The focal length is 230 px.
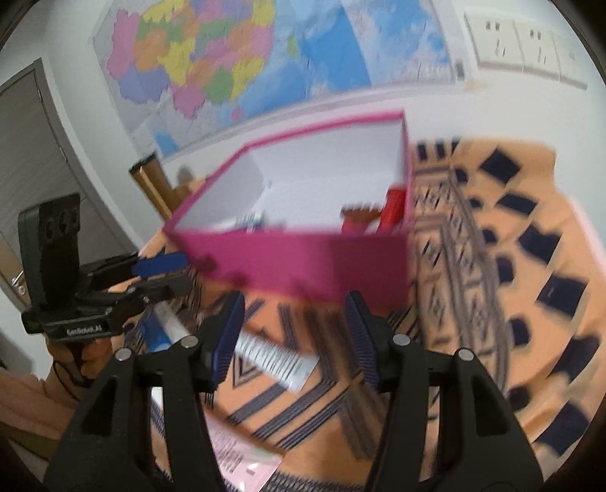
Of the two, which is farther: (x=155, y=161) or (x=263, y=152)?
(x=155, y=161)

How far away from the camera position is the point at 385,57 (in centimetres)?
24.4

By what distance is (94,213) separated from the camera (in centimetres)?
103.7

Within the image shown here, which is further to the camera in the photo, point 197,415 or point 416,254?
point 416,254

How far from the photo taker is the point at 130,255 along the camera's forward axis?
20.2 cm

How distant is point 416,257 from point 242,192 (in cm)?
31.1

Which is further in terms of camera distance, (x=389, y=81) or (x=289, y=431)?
(x=389, y=81)

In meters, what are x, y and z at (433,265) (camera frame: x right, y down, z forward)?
(0.144, 0.029, 0.208)

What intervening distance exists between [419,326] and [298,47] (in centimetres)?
41.1

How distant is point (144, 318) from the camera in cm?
31.3

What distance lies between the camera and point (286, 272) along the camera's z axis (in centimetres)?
21.2

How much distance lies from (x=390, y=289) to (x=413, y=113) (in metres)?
0.281

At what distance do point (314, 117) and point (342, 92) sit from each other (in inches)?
2.77

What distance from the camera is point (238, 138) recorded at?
466 mm

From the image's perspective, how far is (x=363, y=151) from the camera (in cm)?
33.6

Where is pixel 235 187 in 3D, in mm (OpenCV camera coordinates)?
(-103, -88, 398)

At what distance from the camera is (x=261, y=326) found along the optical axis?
23.8 centimetres
